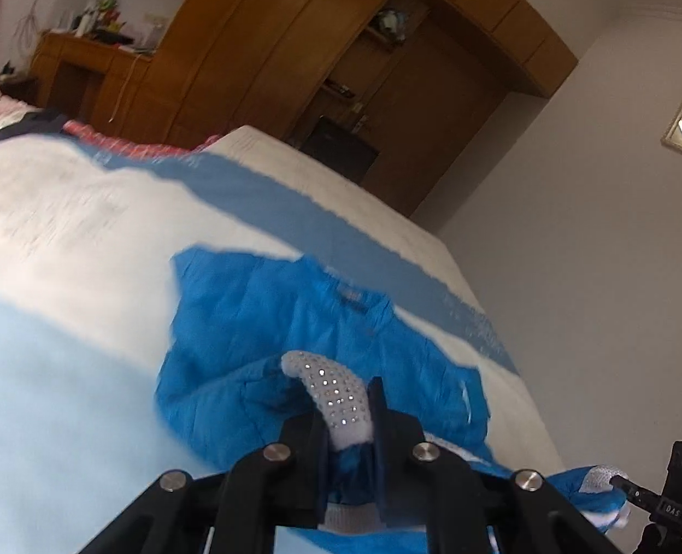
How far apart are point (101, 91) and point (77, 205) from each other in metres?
2.210

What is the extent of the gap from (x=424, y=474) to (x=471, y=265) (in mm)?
2168

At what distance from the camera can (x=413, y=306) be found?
732 mm

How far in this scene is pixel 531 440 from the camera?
0.572 m

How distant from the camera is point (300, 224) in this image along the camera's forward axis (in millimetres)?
707

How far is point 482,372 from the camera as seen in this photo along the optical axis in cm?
67.8

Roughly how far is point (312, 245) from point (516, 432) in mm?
564

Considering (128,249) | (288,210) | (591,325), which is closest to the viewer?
(128,249)

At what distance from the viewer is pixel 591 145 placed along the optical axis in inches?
58.39

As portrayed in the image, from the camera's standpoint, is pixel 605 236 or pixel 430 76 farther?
pixel 430 76

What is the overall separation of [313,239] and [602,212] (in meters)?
1.493

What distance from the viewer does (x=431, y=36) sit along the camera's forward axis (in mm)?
2250

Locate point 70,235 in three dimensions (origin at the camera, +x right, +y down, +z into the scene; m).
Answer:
(-0.330, -0.061, 0.310)

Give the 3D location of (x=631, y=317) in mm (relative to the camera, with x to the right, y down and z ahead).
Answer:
(1139, 123, 942)

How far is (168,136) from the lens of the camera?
1907mm

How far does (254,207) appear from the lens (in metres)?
0.638

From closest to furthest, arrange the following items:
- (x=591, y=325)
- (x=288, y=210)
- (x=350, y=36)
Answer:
(x=288, y=210) < (x=591, y=325) < (x=350, y=36)

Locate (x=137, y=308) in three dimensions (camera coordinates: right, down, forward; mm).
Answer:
(-214, 28, 306)

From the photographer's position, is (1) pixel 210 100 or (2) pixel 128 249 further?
(1) pixel 210 100

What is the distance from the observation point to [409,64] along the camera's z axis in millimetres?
2403

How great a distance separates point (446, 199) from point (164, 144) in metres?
2.261

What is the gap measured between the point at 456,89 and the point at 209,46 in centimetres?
206.3

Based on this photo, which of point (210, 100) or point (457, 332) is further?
point (210, 100)
